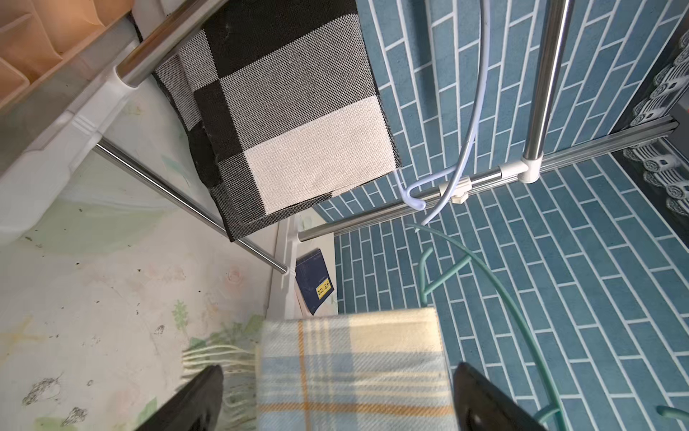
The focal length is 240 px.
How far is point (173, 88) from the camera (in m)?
0.278
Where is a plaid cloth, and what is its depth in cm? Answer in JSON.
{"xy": [352, 371], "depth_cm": 23.8}
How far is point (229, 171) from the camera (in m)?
0.273
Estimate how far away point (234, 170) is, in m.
0.273
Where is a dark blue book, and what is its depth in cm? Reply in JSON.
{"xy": [314, 282], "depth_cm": 66.5}
